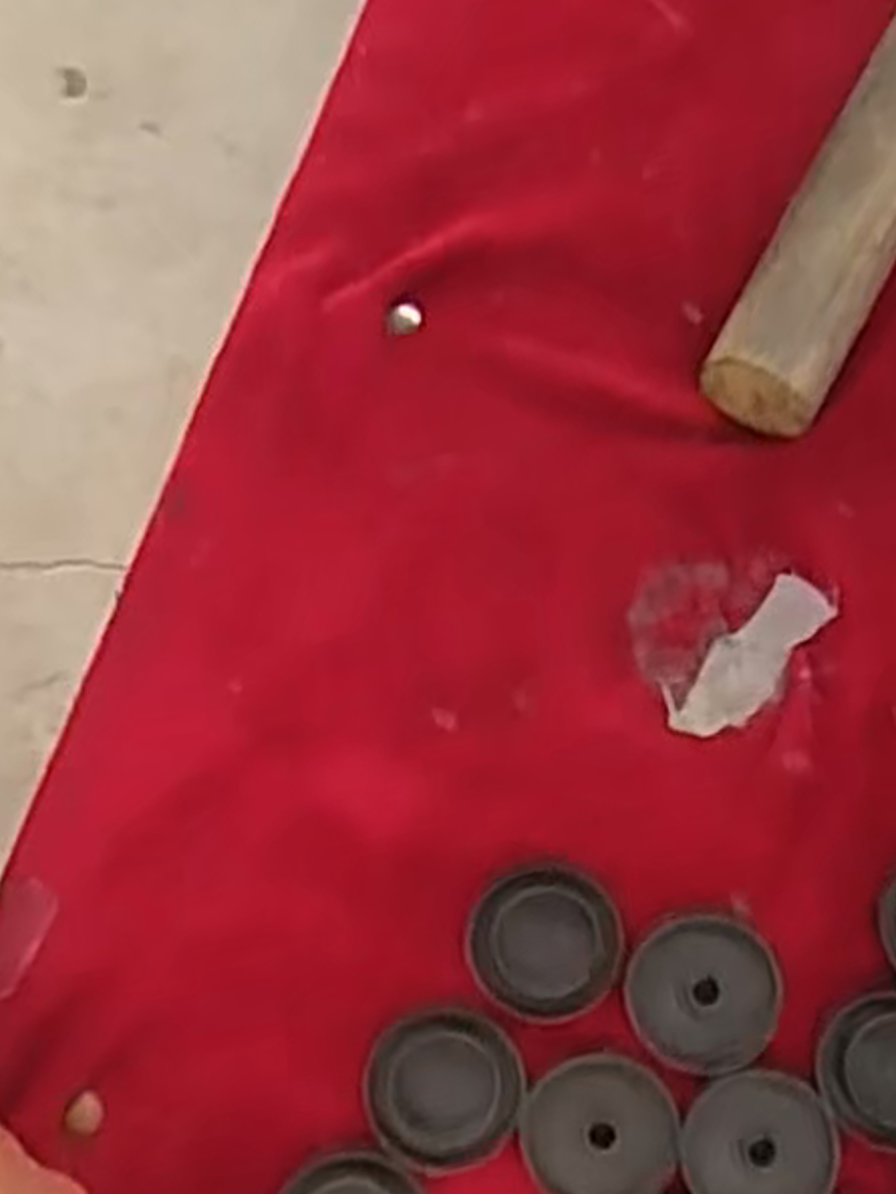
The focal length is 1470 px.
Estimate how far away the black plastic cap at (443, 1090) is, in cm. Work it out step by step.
Edge pixels: (443, 1009), (443, 1172)
Real size ≈ 3.4 cm
Size in pixels = 1172 − 1009 = 163 px
Distance = focal length × real size ÷ size in pixels = 1470 × 3.4 ÷ 163 = 30.7 cm
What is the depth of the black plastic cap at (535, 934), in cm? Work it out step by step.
Edge pixels: (544, 864), (544, 1021)
Real size ≈ 3.4 cm
Size in pixels = 1021 − 864 = 157 px
Distance = focal length × real size ÷ size in pixels = 1470 × 3.4 ÷ 157 = 31.8 cm
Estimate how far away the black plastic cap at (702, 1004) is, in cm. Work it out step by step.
Edge pixels: (702, 912), (702, 1076)
Real size ≈ 3.5 cm
Size in pixels = 1076 − 912 = 164 px
Distance = focal length × real size ÷ size in pixels = 1470 × 3.5 ÷ 164 = 31.4 cm
